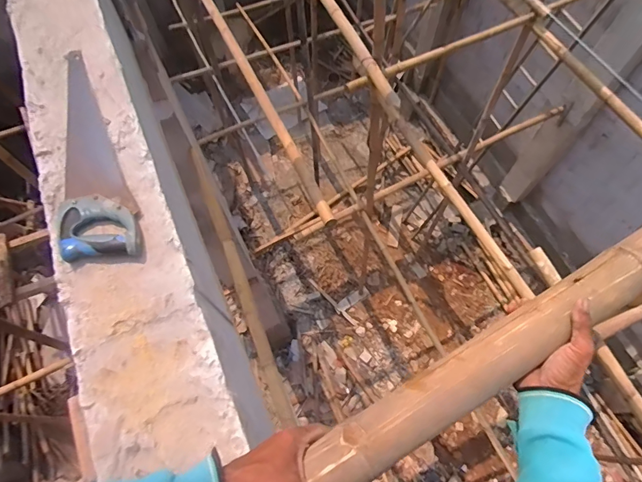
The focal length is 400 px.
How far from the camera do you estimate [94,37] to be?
3.121 feet

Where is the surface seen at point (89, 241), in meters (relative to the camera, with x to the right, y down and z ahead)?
(-0.388, 0.002, 0.693)

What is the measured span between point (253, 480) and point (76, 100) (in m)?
0.83

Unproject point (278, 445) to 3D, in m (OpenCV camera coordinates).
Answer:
(-0.045, 0.218, 0.425)

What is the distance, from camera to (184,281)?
27.01 inches

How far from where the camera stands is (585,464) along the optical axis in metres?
0.39

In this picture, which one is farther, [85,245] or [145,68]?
[145,68]

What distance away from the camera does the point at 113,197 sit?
75.7cm

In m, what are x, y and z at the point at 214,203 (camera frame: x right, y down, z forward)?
(-0.480, -0.170, 1.850)

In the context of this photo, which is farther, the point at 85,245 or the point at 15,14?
the point at 15,14

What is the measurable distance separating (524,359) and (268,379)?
117.1 centimetres

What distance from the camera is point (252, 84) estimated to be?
242.0 centimetres

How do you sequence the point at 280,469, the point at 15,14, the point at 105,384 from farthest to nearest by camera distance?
1. the point at 15,14
2. the point at 105,384
3. the point at 280,469

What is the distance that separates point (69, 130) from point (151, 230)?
309 mm

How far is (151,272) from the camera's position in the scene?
0.70m

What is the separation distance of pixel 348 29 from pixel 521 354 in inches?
92.79

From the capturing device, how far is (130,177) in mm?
787

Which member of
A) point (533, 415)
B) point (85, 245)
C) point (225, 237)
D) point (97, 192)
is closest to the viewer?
point (533, 415)

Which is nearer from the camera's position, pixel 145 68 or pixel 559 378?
pixel 559 378

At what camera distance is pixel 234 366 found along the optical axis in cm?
71.8

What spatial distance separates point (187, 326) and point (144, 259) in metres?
0.15

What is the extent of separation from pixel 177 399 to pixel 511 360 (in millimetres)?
475

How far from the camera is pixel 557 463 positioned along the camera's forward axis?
1.300ft
